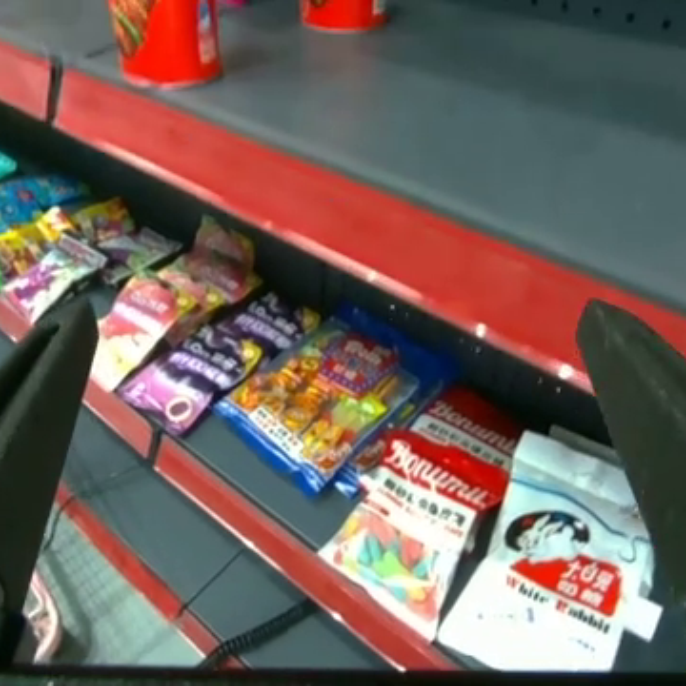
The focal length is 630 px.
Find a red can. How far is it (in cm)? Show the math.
Location: (166, 31)
Opposite edges: (119, 43), (218, 43)
Size in pixels = 218 - 119 = 99 px
True size ≈ 5.8 cm
Depth = focal length · true size / size in pixels = 630 · 5.8 / 99 = 36.9 cm
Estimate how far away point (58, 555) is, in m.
1.121
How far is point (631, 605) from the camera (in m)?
0.537
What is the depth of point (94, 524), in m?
1.063
